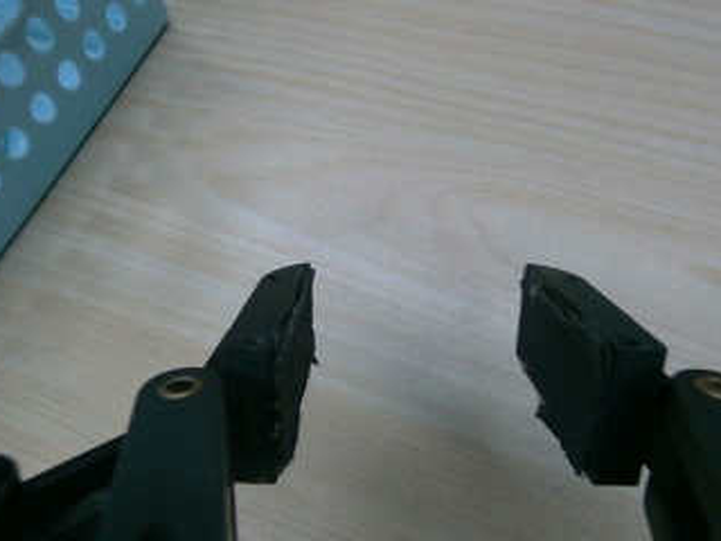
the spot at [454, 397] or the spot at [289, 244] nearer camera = spot at [454, 397]
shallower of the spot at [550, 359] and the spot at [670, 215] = spot at [550, 359]
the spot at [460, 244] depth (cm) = 15
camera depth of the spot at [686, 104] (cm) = 17
